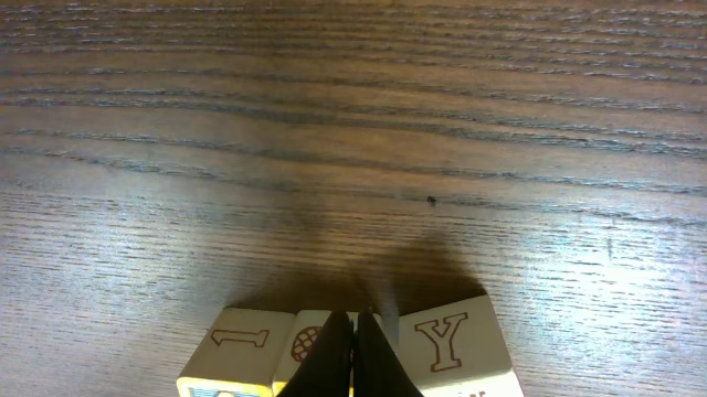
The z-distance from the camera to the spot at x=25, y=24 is 10 cm.
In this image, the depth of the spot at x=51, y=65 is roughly 11 cm.
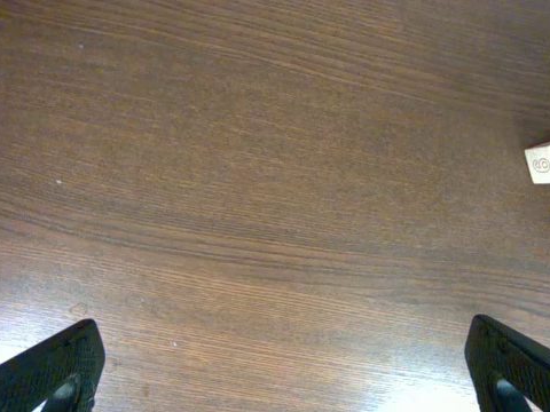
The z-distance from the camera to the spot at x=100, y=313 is 30 cm.
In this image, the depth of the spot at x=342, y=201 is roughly 31 cm.
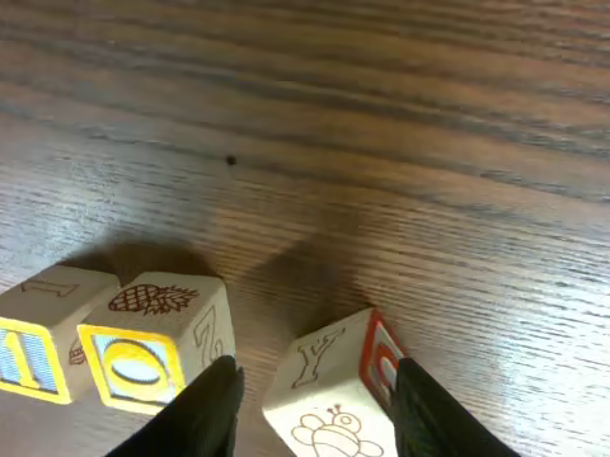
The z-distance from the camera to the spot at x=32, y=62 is 12 cm.
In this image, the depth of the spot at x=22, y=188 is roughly 14 cm.
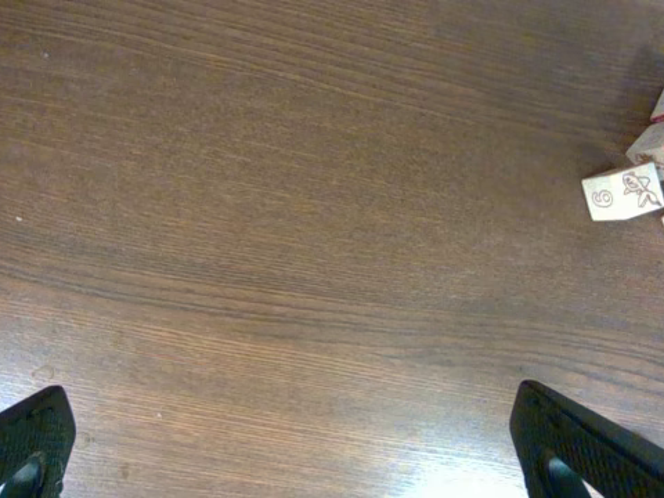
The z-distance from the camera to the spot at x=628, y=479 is 7 cm.
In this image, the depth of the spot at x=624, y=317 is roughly 34 cm.
